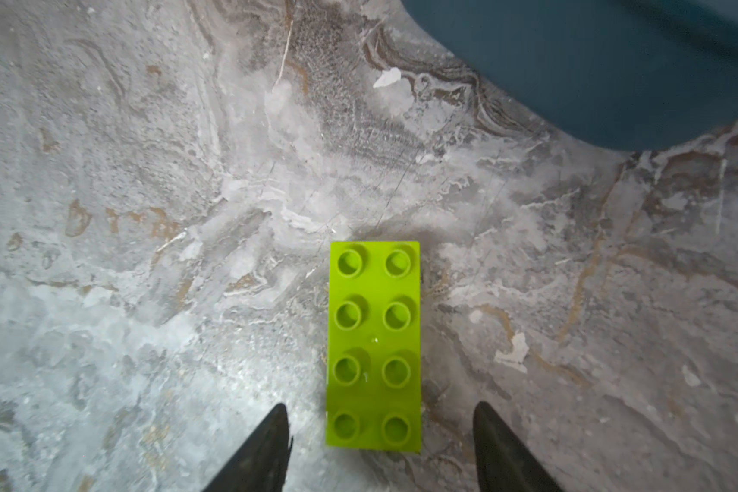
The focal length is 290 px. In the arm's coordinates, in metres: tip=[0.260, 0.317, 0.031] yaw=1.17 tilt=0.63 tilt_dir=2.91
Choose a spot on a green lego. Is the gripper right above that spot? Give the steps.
Green lego: at (372, 378)
Going straight down, the gripper lands at: (377, 418)
Offset right in the picture ~ -0.001 m
Offset up in the picture ~ 0.013 m
Picture right, in the arm's axes = (cos(yaw), sin(yaw)) = (cos(1.17), sin(1.17)) = (0.390, 0.921)
Picture up, in the arm's axes = (-sin(yaw), cos(yaw)) = (-0.921, 0.390)
Move = offset right * picture right + offset up * picture up = -0.001 * (0.390, 0.921) + 0.013 * (-0.921, 0.390) = (-0.012, 0.004) m
New position = tip + move = (0.260, 0.317) + (-0.012, 0.004) = (0.248, 0.321) m
Length of the move = sqrt((-0.012)**2 + 0.004**2) = 0.013 m
Lined up (within 0.02 m)? 0.013 < 0.02, so yes
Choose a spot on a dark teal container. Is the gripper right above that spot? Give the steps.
Dark teal container: at (637, 74)
Going straight down, the gripper lands at: (377, 418)
Offset right in the picture ~ 0.069 m
Offset up in the picture ~ 0.087 m
Picture right, in the arm's axes = (cos(yaw), sin(yaw)) = (cos(1.17), sin(1.17)) = (0.390, 0.921)
Picture up, in the arm's axes = (-sin(yaw), cos(yaw)) = (-0.921, 0.390)
Move = offset right * picture right + offset up * picture up = 0.069 * (0.390, 0.921) + 0.087 * (-0.921, 0.390) = (-0.053, 0.097) m
New position = tip + move = (0.260, 0.317) + (-0.053, 0.097) = (0.207, 0.414) m
Length of the move = sqrt((-0.053)**2 + 0.097**2) = 0.111 m
Lined up (within 0.02 m)? 0.111 >= 0.02, so no
